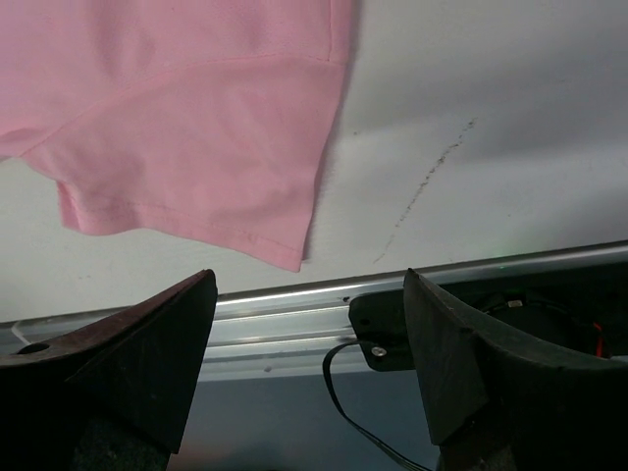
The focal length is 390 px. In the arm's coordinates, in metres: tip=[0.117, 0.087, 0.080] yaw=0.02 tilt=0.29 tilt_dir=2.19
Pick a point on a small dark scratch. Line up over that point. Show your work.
Small dark scratch: at (469, 127)
Going straight down, the gripper lands at: (336, 185)
Offset right in the image ≈ 0.063 m
Offset up in the image ≈ 0.037 m
Image right, in the arm's axes = (cos(yaw), sin(yaw)) = (cos(0.02), sin(0.02)) = (1.000, 0.020)
Image up, in the arm's axes = (-sin(yaw), cos(yaw)) = (-0.020, 1.000)
Move = offset right · image right + offset up · image up = 0.063 · (1.000, 0.020) + 0.037 · (-0.020, 1.000) = (0.062, 0.038) m
Target = tip + move = (0.117, 0.087) + (0.062, 0.038) = (0.179, 0.125) m
Distance to move = √(0.062² + 0.038²) = 0.073 m
Lined up to begin with (within 0.02 m)? 0.073 ≥ 0.02, so no
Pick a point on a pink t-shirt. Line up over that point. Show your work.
Pink t-shirt: at (178, 117)
Going straight down, the gripper lands at: (336, 185)
Offset right in the image ≈ -0.082 m
Offset up in the image ≈ 0.035 m
Image right, in the arm's axes = (cos(yaw), sin(yaw)) = (cos(0.02), sin(0.02)) = (1.000, 0.020)
Image up, in the arm's axes = (-sin(yaw), cos(yaw)) = (-0.020, 1.000)
Move = offset right · image right + offset up · image up = -0.082 · (1.000, 0.020) + 0.035 · (-0.020, 1.000) = (-0.083, 0.033) m
Target = tip + move = (0.117, 0.087) + (-0.083, 0.033) = (0.034, 0.120) m
Distance to move = √((-0.083)² + 0.033²) = 0.089 m
Lined up to begin with (within 0.02 m)? 0.089 ≥ 0.02, so no
